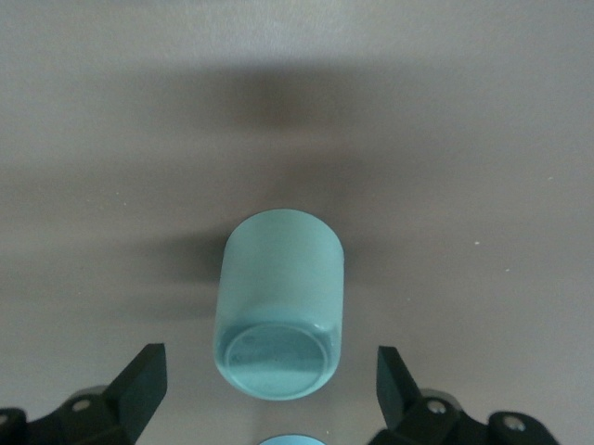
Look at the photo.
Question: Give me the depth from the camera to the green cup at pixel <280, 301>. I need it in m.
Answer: Roughly 0.149 m

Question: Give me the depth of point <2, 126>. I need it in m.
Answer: Roughly 0.193 m

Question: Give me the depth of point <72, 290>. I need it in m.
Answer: Roughly 0.239 m

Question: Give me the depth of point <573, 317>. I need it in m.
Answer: Roughly 0.252 m

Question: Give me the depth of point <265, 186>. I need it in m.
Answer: Roughly 0.210 m

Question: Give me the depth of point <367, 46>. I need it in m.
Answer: Roughly 0.178 m

